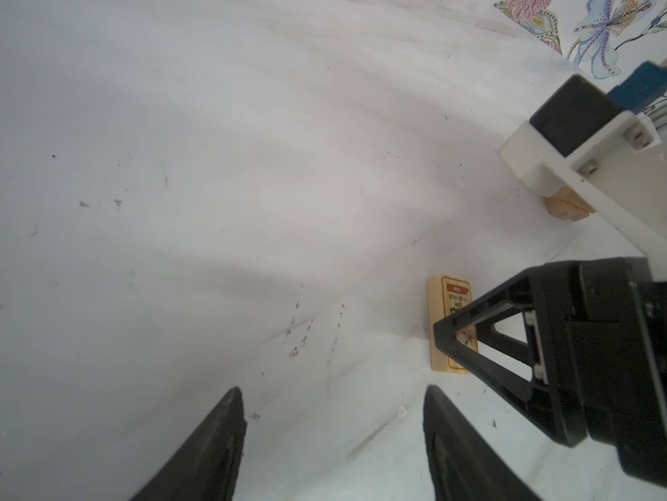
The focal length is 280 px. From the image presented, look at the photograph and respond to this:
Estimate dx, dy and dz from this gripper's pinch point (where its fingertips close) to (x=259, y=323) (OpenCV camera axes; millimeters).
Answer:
(-40, -12, 56)

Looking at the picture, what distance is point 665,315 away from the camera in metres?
0.10

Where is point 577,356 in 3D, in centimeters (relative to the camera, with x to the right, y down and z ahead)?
(8.9, 3.6, 10.3)

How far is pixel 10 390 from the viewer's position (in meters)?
0.11

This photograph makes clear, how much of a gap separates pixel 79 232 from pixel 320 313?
0.12 metres

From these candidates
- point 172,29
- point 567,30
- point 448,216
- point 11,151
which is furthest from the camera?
point 567,30

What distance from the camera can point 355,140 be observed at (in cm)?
22.2

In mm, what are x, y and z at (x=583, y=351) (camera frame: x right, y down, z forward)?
(90, 34, 101)

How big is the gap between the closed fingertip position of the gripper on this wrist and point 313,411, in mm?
63

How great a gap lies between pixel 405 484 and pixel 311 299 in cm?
10.8

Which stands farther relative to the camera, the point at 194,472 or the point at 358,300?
the point at 358,300

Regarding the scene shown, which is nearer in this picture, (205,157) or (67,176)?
(67,176)

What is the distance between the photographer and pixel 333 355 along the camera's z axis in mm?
163

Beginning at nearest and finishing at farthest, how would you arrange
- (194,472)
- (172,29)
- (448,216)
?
(194,472) < (172,29) < (448,216)

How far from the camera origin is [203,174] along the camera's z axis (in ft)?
0.54

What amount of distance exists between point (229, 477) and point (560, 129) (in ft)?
0.62

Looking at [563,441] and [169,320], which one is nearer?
[563,441]

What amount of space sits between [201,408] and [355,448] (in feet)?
0.27

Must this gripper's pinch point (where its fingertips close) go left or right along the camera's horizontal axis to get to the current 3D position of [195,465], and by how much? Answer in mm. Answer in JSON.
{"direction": "left", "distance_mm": 31}

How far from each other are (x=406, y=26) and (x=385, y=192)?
21.7cm

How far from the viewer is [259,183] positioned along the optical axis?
178 millimetres

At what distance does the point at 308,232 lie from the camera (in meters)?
0.18

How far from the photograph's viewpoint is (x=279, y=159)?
189mm

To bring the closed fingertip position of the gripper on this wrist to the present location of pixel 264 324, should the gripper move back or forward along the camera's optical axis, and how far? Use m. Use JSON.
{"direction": "forward", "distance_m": 0.057}

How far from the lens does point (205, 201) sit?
0.16 meters

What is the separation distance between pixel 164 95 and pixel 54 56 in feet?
0.18

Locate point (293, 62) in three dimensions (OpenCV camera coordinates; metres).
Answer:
(-0.032, -0.141, 0.222)
